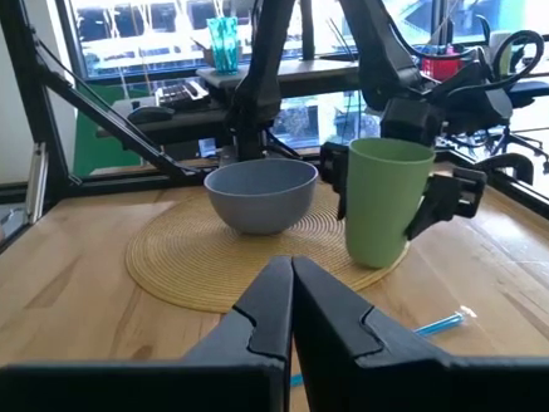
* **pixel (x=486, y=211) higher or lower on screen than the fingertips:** higher
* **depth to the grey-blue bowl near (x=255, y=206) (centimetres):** 46.7
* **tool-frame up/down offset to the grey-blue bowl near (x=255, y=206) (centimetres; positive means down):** 11.3
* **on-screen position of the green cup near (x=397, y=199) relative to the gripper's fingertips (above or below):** above
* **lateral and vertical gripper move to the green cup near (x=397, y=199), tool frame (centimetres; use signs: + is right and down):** (12.5, 8.0)
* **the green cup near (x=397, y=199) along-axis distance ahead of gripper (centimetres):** 27.5
